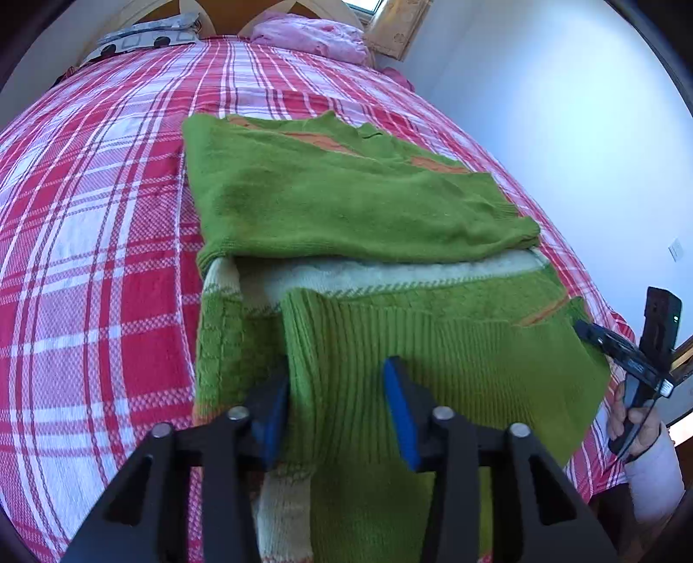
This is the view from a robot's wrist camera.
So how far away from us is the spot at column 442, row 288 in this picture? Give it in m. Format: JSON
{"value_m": 0.168}

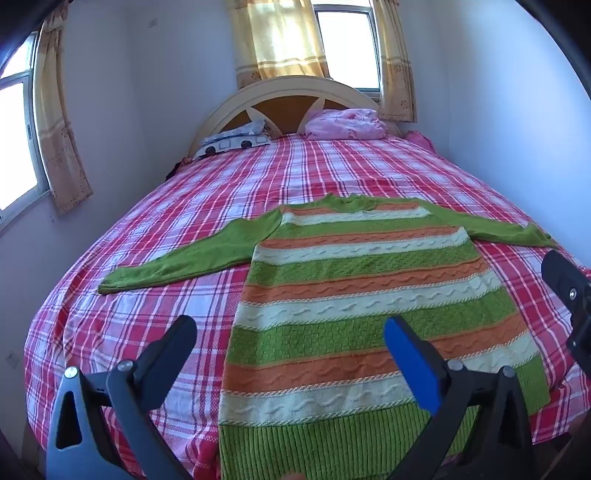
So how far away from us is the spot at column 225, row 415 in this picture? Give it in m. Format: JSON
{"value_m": 0.183}

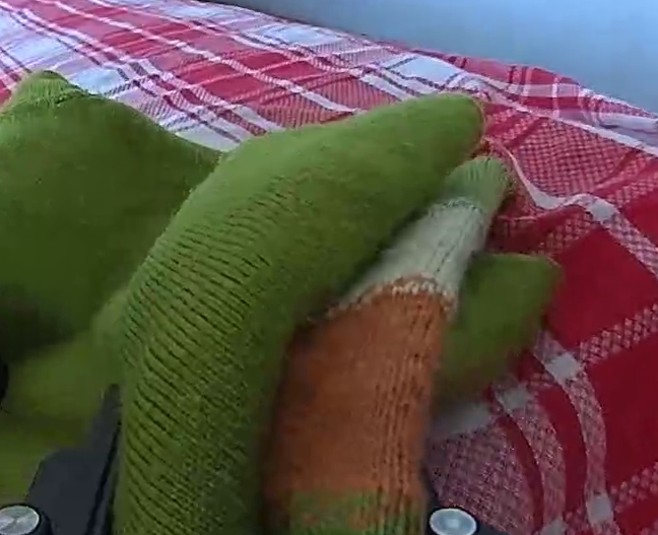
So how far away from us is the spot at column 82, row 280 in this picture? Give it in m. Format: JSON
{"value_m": 0.161}

